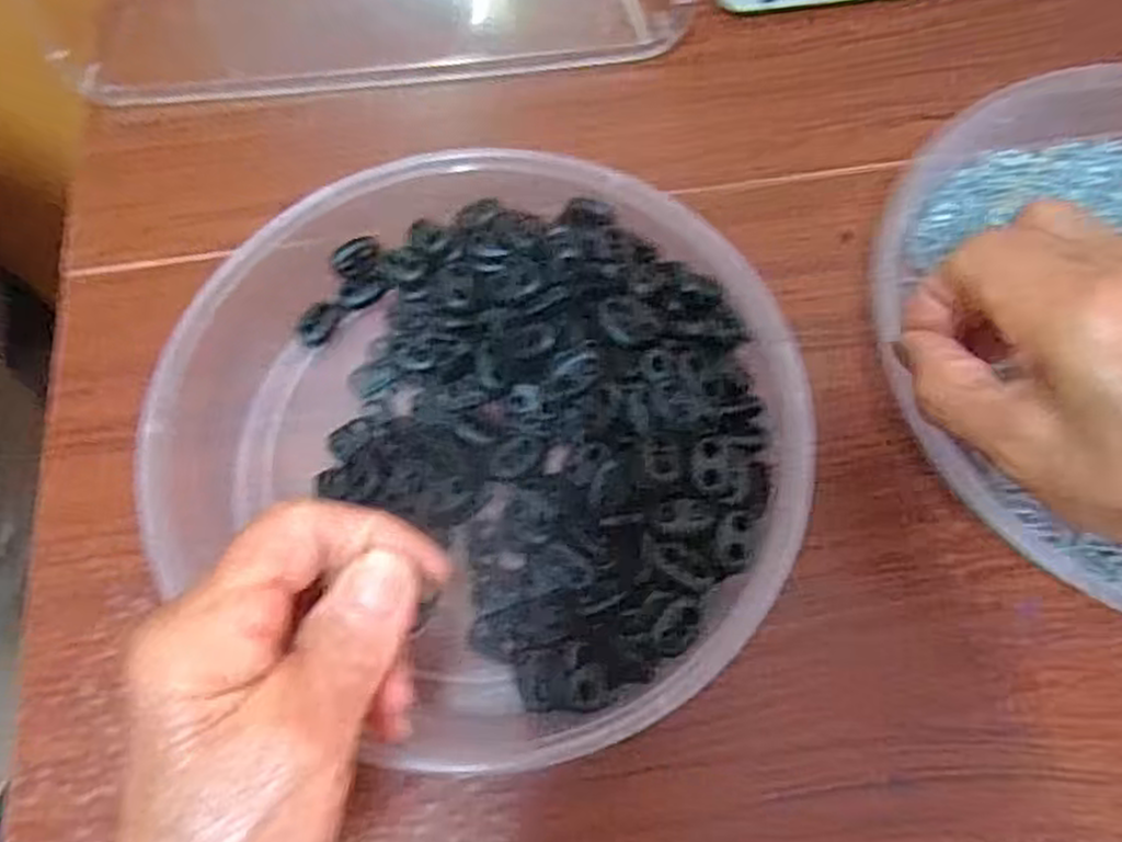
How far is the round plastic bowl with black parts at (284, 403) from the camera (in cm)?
30.5
